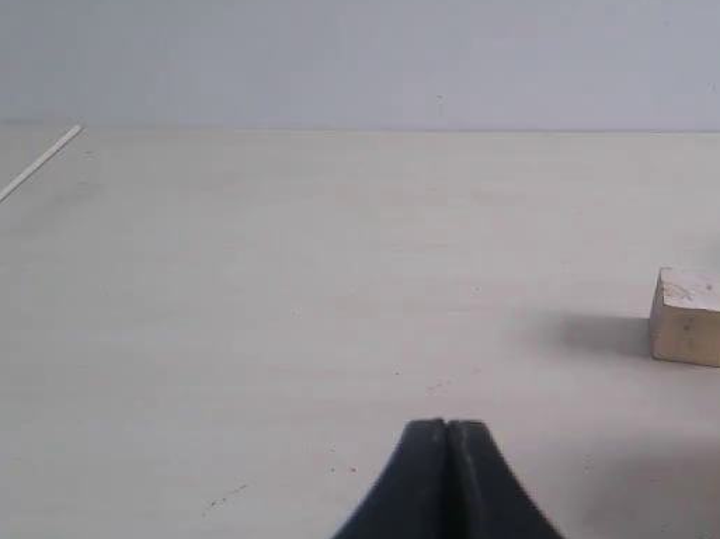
Which half of the photo should I crop off to remove the small cube seen at (x=695, y=315), left or right? Right.
Would a person facing the camera need to reach to their left to get the small cube seen at (x=695, y=315)? Yes.
